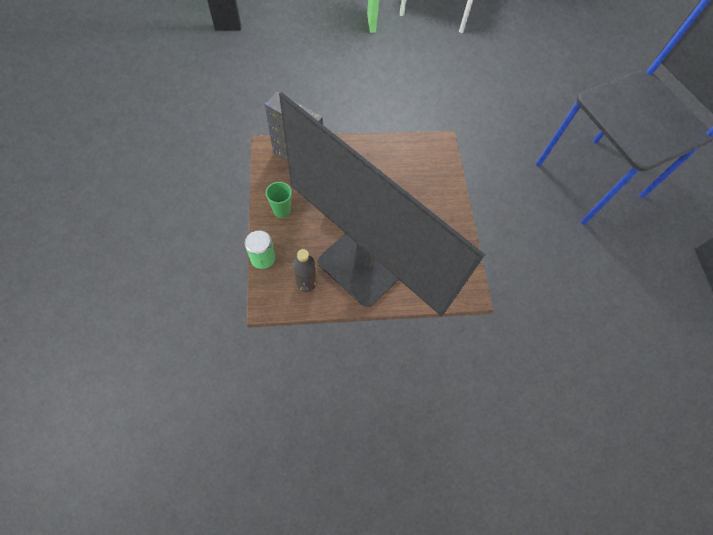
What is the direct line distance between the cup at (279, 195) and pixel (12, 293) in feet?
4.5

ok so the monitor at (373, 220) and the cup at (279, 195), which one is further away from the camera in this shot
cup

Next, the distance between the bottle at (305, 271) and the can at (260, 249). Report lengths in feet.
0.5

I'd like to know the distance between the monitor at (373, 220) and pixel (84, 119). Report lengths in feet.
6.6

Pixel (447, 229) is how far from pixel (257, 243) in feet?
1.9

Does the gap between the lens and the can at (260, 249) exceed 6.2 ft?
No.

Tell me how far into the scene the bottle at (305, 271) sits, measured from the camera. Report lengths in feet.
4.0

